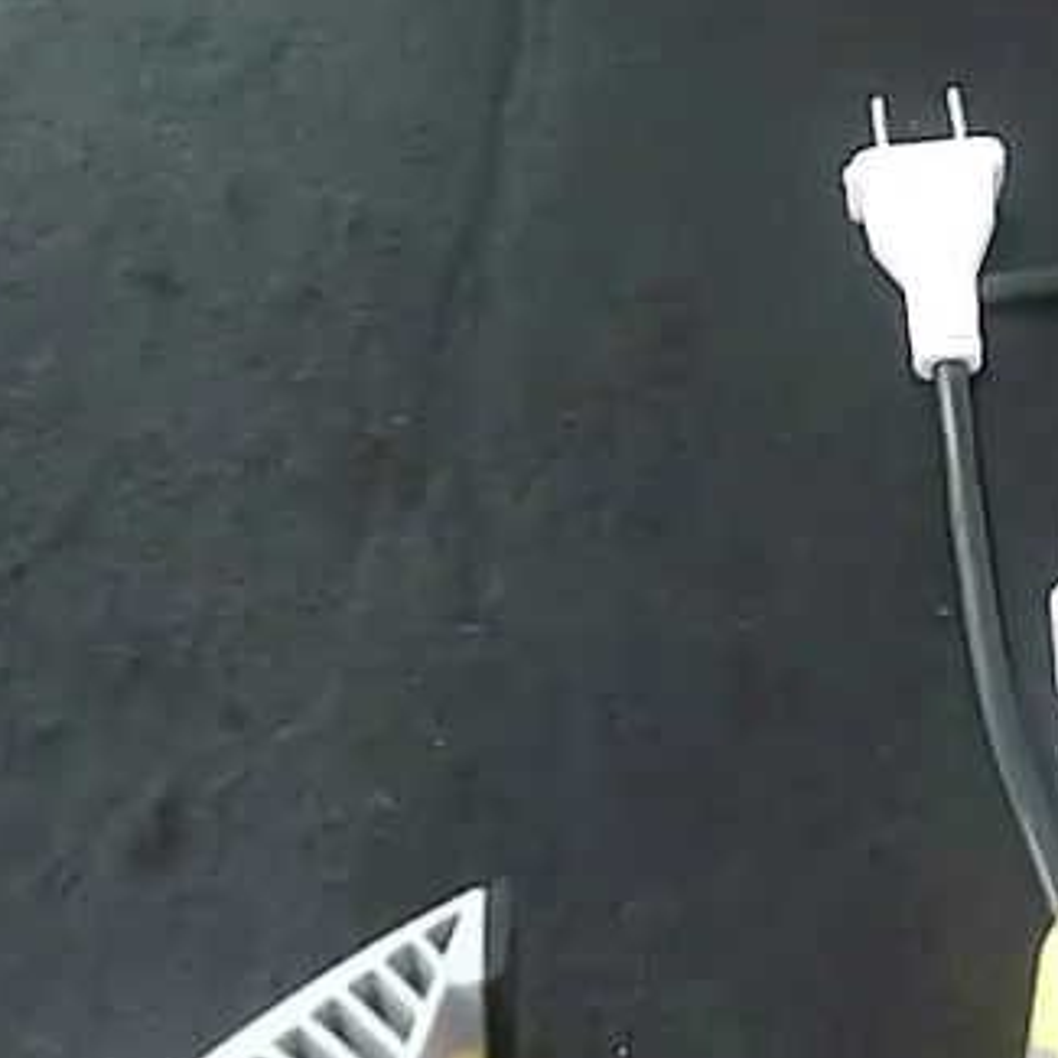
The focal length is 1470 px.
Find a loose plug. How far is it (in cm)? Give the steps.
Position in the image: (929, 216)
Edges: (855, 223), (990, 241)
Size in the image = √((990 − 855)² + (241 − 223)²) = 136 px
Actual size ≈ 2.1 cm
Distance = focal length × actual size ÷ size in the image = 1470 × 2.1 ÷ 136 = 22.7 cm
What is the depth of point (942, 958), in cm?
17.3
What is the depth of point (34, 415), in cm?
22.6
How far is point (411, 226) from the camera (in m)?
0.241
